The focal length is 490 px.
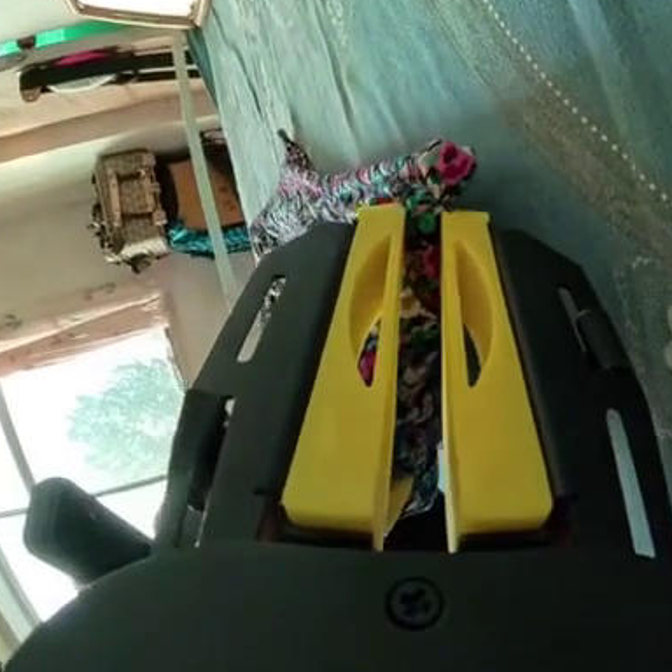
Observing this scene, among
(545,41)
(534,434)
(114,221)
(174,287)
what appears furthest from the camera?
(174,287)

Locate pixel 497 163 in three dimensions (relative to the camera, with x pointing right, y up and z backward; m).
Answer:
(0.070, 0.073, -0.195)

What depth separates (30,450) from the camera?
10.999 ft

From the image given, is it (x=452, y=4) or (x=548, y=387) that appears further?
(x=452, y=4)

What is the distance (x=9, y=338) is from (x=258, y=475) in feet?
12.099

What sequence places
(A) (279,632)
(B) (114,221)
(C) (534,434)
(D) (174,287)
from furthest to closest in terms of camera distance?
(D) (174,287) → (B) (114,221) → (C) (534,434) → (A) (279,632)

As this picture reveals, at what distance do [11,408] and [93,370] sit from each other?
0.738 m

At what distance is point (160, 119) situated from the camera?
7.040 feet

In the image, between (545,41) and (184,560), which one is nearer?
(184,560)

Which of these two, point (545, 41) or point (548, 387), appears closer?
point (548, 387)

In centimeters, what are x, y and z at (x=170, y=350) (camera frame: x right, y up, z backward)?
(-114.5, -12.9, -337.9)

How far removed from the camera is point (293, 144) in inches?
21.19

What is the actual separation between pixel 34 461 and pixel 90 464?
1.439 ft

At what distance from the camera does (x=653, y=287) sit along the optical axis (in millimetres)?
136

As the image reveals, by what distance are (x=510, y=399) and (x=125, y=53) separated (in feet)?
5.128

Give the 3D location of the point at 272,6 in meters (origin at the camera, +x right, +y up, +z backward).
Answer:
(-0.086, 0.373, -0.485)

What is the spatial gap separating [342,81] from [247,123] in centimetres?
54.7

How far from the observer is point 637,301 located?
14.5 centimetres

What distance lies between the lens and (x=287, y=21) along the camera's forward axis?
0.444m

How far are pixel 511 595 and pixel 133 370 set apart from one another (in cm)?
369.3

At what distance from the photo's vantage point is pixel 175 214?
257.3cm

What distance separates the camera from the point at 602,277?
15.7 centimetres

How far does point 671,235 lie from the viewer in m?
0.122
